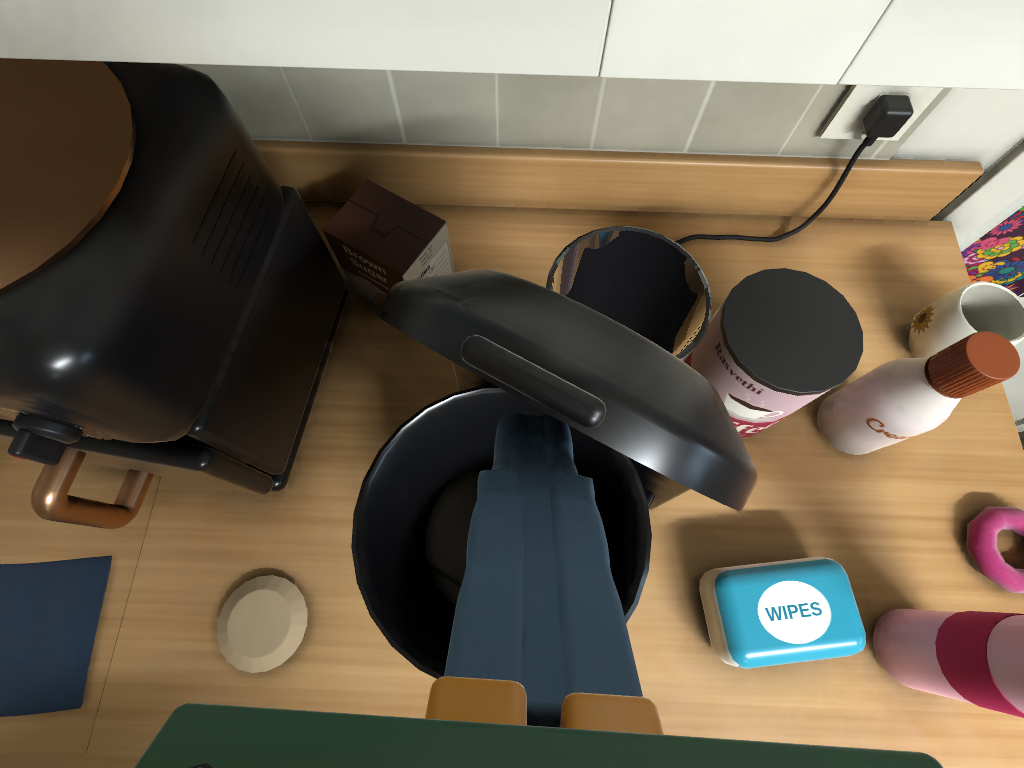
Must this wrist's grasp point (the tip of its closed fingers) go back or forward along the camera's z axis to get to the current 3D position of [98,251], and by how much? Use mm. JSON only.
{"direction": "forward", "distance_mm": 134}

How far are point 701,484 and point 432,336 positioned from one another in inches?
3.30

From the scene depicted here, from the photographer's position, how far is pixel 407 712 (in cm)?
49.4

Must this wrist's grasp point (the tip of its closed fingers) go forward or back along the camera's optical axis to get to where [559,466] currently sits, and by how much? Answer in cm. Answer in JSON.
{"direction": "back", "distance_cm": 3.5}

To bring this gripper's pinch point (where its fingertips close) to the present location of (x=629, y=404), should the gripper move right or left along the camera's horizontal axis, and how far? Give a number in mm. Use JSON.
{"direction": "right", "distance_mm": 23}

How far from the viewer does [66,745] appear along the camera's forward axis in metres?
0.482

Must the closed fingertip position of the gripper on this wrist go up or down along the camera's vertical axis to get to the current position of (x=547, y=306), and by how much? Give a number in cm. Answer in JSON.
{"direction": "up", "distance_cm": 3.9}

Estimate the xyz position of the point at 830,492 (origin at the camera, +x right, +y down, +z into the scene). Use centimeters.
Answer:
(34.1, 11.6, 56.9)

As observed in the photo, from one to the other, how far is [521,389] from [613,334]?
0.045 meters

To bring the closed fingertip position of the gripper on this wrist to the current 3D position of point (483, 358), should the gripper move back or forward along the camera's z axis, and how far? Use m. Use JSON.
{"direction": "back", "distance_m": 0.049}

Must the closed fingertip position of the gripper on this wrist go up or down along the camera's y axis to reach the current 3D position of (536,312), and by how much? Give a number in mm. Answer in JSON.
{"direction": "up", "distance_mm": 37}

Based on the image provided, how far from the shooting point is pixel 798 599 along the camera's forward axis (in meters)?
0.475

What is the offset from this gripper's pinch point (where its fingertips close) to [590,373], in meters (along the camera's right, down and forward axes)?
(0.014, -0.020, -0.033)

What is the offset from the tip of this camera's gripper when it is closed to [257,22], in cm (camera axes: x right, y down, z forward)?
(-9.1, -13.8, 1.1)

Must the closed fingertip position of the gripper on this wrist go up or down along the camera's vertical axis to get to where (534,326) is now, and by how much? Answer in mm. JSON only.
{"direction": "up", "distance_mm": 33}

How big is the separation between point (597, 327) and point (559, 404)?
0.143 ft

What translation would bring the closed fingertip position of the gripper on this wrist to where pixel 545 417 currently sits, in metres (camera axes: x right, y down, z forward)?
(0.004, -0.007, -0.006)

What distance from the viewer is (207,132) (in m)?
0.355

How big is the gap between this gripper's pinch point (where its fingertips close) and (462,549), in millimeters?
201

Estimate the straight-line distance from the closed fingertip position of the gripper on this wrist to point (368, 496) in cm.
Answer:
13.4
